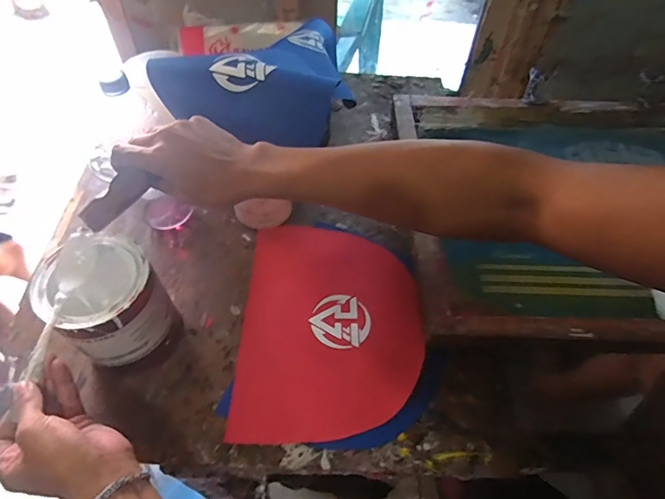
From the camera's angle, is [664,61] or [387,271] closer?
[387,271]

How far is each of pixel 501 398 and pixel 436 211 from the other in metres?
0.282

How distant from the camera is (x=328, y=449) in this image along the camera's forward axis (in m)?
0.482

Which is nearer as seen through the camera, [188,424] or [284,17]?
[188,424]

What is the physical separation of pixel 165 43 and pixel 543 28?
0.697 meters

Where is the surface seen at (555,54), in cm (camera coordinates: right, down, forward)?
(43.4, -38.1, 88.0)

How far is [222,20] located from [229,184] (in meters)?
0.554

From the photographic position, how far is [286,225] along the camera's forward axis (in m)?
0.647

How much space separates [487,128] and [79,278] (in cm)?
68.0

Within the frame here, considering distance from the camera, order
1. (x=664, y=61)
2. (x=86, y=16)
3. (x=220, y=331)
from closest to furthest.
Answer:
(x=220, y=331), (x=86, y=16), (x=664, y=61)

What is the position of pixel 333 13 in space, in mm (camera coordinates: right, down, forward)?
(2, -455, 870)

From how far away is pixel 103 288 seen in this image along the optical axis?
0.562 meters

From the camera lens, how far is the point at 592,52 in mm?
924

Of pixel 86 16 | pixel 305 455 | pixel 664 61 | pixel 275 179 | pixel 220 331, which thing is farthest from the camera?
pixel 664 61

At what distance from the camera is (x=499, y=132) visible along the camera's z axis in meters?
0.801

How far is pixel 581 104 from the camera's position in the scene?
0.770 meters

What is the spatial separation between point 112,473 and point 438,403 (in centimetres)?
33.9

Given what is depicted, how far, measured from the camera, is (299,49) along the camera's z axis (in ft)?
2.000

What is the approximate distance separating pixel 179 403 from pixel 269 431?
0.386ft

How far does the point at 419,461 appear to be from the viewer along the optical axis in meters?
0.481

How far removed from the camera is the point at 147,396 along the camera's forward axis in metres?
0.539

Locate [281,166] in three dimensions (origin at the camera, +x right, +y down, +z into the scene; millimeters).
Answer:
(-46, -75, 405)

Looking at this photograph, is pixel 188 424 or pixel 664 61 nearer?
pixel 188 424
